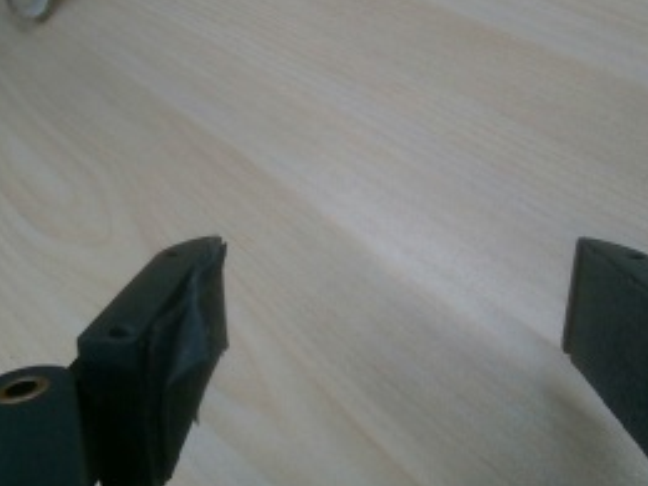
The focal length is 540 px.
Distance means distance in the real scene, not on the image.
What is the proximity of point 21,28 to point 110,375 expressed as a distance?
23.3 cm

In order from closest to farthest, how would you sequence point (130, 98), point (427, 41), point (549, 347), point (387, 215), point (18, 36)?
point (549, 347)
point (387, 215)
point (427, 41)
point (130, 98)
point (18, 36)

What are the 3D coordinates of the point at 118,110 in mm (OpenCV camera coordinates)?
(-75, -48, 199)

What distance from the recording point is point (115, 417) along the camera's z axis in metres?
0.07

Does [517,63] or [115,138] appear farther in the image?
[115,138]

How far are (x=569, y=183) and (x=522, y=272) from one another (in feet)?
0.09

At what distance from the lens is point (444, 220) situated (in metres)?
0.14

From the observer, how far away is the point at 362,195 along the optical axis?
0.509 feet

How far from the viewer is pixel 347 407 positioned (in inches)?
5.14

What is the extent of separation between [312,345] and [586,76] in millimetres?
109

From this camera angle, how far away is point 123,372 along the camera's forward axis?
0.215 feet

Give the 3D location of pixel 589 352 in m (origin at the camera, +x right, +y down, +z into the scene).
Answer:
(0.046, 0.019, 0.091)

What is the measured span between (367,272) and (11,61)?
0.19 metres

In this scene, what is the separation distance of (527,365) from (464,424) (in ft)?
0.07

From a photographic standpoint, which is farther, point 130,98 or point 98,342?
point 130,98

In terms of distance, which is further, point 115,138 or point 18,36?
point 18,36

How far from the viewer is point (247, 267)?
0.15 meters

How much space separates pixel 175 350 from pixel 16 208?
0.478 ft

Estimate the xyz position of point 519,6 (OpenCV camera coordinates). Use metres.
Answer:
(0.063, -0.076, 0.170)

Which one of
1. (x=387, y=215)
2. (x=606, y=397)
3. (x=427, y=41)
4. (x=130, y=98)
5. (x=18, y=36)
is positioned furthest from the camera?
(x=18, y=36)

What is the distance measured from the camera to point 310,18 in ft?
0.63

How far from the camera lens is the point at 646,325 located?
0.08 m

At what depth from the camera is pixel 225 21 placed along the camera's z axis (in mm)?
205
